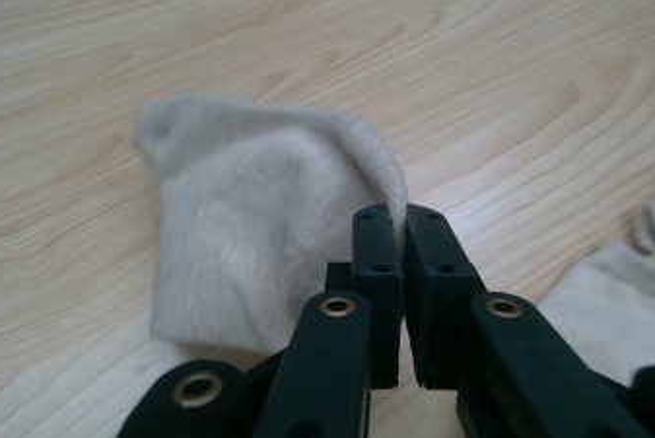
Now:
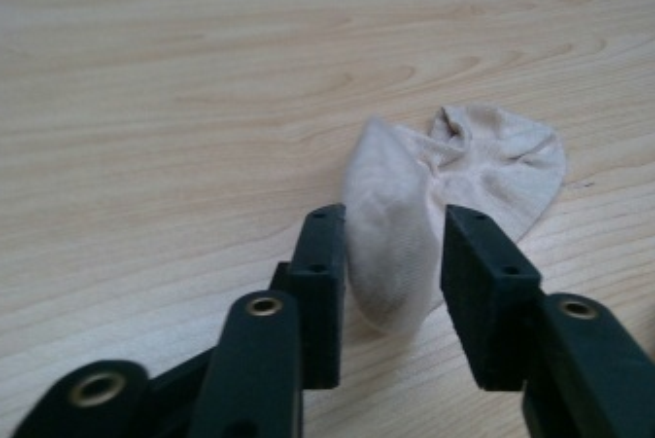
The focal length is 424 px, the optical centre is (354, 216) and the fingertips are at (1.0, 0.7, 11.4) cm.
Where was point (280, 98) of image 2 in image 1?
[24, 191]
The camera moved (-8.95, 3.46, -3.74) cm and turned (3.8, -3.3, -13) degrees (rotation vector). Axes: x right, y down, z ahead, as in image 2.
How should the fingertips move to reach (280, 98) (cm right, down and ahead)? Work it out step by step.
Same point in image 1: (24, 191)
Lens distortion: small
Without the rotation = (24, 191) rotated by (-3.8, 3.3, 13) degrees = (74, 152)
Disparity in x = 74 − 280 = -206 px
Pixels from centre = 74 − 354 = -280 px
Depth = (focal length × move right − pixels from centre × move ahead) ÷ disparity = (424 × (-8.95) − (-280) × (-3.74)) ÷ (-206) = (-3794.8 − 1047.2) ÷ (-206) = -4842 ÷ (-206) = 23.5 cm
Right of the camera = (x − centre x) × depth ÷ focal length = (280 − 354) × 23.5 ÷ 424 = -4.1 cm
Down from the camera = (y − centre y) × depth ÷ focal length = (98 − 216) × 23.5 ÷ 424 = -6.5 cm
Offset = (right, down, depth) − fingertips = (-4.1, -6.5, 23.5) − (1.0, 0.7, 11.4) = (-5.1, -7.2, 12.1) cm
If I closed now, would that point be between the fingertips? no
